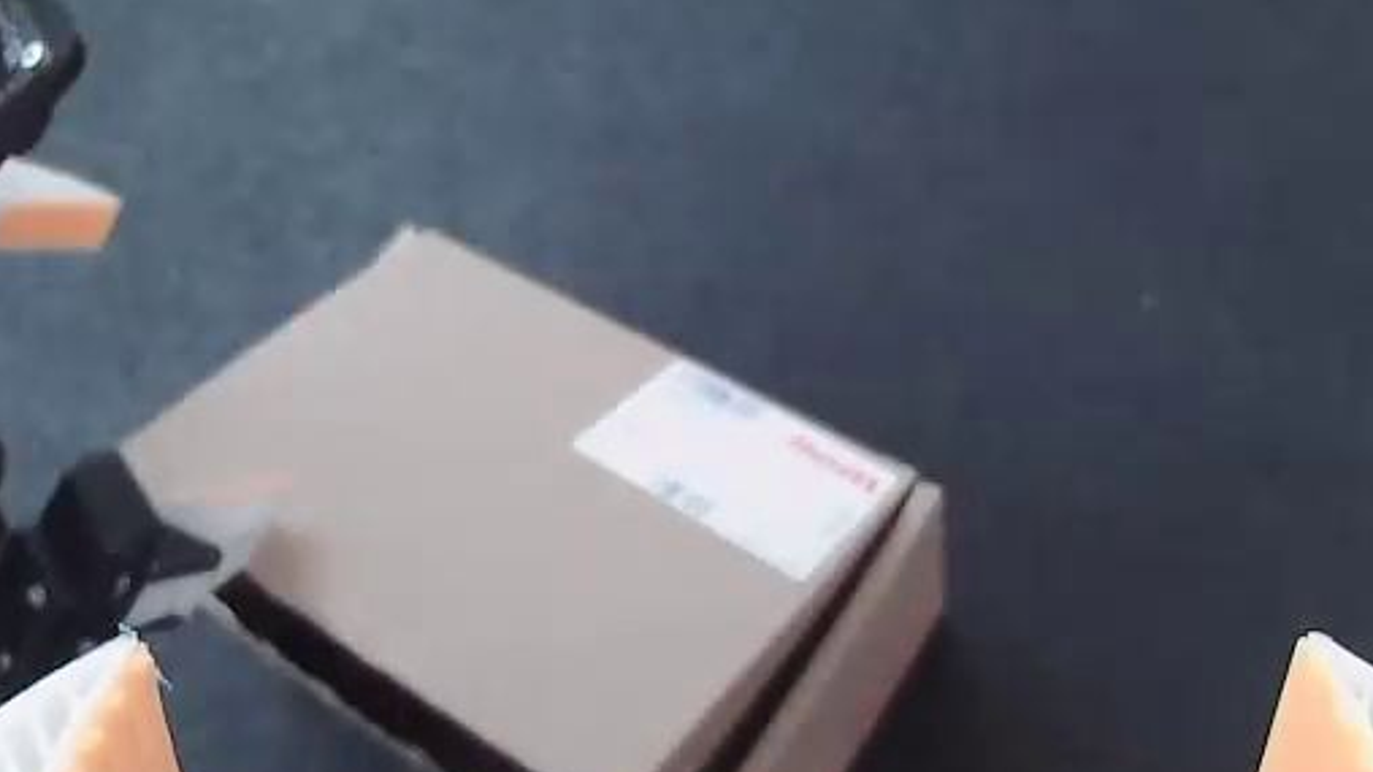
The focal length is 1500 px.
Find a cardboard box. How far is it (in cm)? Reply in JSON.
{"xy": [613, 589], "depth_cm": 35.0}
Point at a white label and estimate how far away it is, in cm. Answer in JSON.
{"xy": [727, 459], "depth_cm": 37.5}
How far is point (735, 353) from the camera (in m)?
0.499
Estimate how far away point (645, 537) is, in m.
0.359
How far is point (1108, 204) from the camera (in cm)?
50.5
